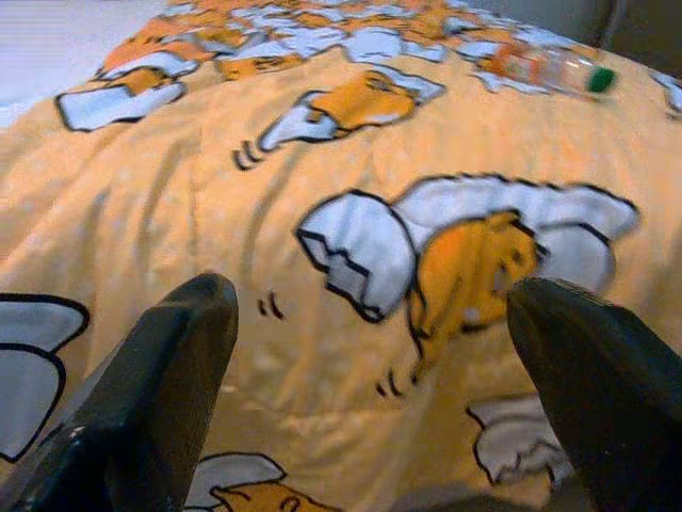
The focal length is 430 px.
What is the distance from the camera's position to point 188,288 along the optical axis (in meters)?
0.092

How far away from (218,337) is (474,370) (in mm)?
369

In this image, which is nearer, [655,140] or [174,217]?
[174,217]

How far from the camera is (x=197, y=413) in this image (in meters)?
0.077

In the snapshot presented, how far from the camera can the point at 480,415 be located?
1.465 feet

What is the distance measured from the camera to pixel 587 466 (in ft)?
0.251

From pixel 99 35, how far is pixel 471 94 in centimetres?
69.8

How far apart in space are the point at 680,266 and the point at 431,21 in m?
0.710

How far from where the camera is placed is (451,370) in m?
0.402

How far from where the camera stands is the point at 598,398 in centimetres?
7.2

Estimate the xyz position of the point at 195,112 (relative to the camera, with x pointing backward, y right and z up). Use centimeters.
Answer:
(-44.9, -14.8, 14.5)

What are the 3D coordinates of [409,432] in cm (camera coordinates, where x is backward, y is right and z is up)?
(-41.2, 6.7, -17.0)

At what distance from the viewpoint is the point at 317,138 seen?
0.412 meters

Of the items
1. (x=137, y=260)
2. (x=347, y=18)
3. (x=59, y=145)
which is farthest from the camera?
(x=347, y=18)

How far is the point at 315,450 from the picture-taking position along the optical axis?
407mm

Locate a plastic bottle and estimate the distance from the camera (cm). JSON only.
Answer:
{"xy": [554, 69], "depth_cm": 57.8}

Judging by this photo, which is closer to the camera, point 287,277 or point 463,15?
point 287,277

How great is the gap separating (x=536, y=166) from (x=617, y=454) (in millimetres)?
392
